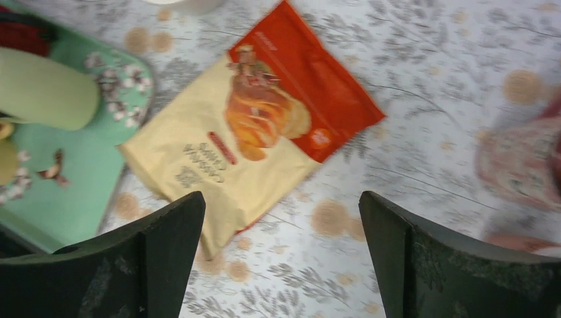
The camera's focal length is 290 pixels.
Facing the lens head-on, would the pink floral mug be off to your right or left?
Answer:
Left.
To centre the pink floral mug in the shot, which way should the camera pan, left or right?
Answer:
Right.
